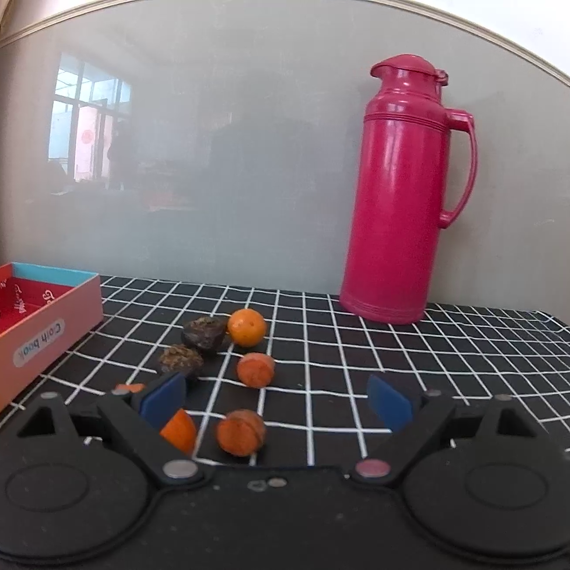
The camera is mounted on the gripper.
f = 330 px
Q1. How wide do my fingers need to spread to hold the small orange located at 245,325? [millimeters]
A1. Close to 37mm.

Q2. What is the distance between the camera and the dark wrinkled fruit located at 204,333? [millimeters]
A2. The dark wrinkled fruit located at 204,333 sits about 306mm away.

